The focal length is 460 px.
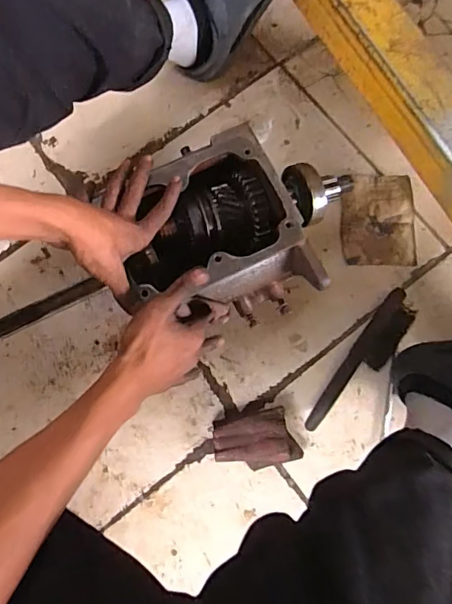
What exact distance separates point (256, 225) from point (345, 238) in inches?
9.39

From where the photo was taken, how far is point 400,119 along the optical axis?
604 millimetres

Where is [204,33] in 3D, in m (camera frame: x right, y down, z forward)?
(-0.034, -0.390, 0.633)

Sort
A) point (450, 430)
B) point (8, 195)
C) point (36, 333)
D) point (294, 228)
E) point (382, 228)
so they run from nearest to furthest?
1. point (8, 195)
2. point (294, 228)
3. point (450, 430)
4. point (36, 333)
5. point (382, 228)

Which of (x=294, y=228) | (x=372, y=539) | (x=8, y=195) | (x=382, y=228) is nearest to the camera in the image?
(x=8, y=195)

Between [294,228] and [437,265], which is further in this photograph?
[437,265]

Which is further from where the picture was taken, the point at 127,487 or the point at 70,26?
the point at 127,487

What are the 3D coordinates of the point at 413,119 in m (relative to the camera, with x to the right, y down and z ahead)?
(0.228, -0.231, 0.590)

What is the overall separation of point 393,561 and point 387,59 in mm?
546

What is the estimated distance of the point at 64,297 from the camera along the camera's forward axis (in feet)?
1.691

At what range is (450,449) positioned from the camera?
53.5 cm

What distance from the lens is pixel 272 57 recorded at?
2.467 ft

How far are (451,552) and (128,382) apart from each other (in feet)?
1.009

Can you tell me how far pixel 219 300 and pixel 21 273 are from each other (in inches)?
13.44

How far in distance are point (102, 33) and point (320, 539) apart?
534 millimetres

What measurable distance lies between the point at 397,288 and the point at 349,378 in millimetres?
150

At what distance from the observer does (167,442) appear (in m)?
0.661

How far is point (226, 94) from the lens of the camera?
0.730 metres

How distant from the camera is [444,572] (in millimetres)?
413

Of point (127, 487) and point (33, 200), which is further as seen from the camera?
point (127, 487)

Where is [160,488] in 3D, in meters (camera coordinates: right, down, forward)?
(-0.098, 0.255, 0.658)

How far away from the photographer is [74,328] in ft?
2.181

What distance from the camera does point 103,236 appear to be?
1.275ft
